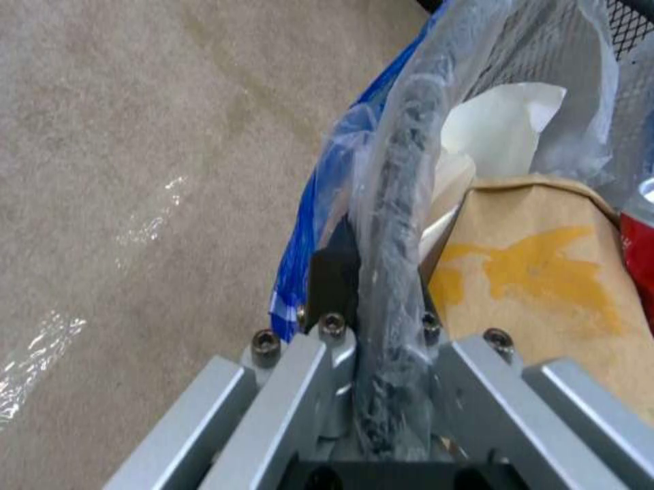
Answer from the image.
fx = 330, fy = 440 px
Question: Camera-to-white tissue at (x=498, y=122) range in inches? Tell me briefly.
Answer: The depth is 5.7 inches.

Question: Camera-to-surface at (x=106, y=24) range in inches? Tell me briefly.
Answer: The depth is 23.1 inches.

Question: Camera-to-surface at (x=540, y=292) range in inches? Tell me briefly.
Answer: The depth is 4.4 inches.

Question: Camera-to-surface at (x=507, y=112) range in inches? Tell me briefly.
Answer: The depth is 5.7 inches.

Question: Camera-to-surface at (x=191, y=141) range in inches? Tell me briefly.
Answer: The depth is 22.6 inches.

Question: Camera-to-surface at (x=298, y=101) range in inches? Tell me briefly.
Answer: The depth is 28.2 inches.

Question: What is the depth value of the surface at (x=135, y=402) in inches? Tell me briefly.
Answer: 16.0 inches from the camera.

